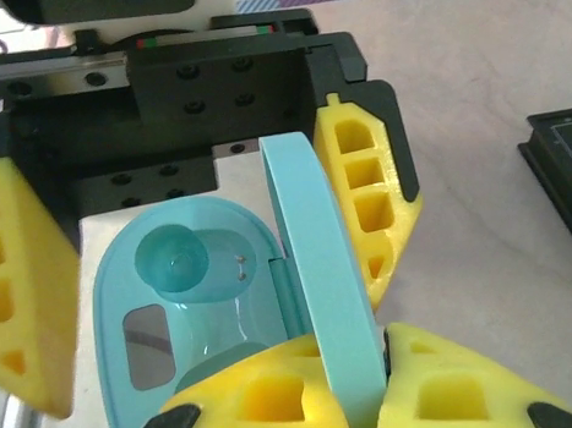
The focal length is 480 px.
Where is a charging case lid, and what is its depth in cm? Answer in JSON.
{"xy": [320, 256], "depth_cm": 7.0}
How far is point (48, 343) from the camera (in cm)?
11.2
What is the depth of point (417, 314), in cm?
38.3
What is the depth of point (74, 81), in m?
0.137
